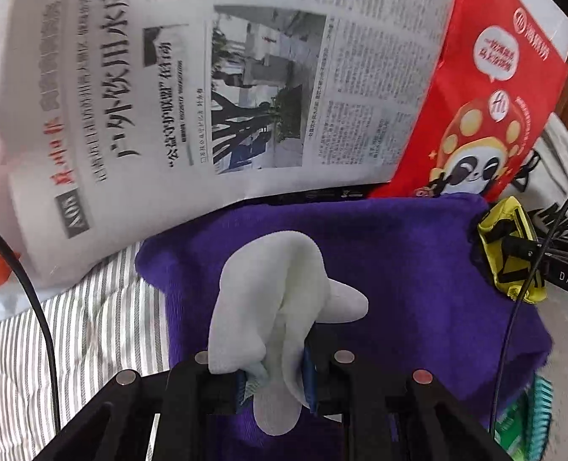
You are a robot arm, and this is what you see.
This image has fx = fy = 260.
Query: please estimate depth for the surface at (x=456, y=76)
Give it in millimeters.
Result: Its depth is about 142 millimeters.
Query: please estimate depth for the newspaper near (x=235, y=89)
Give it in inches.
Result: Approximately 4.9 inches.
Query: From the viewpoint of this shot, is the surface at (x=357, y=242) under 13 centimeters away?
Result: No.
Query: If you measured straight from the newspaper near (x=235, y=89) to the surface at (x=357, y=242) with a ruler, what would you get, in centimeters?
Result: About 15.4 centimeters, straight-line.
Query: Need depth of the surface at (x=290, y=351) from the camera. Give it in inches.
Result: 3.3 inches, roughly.
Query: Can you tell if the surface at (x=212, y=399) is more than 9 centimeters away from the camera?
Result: No.
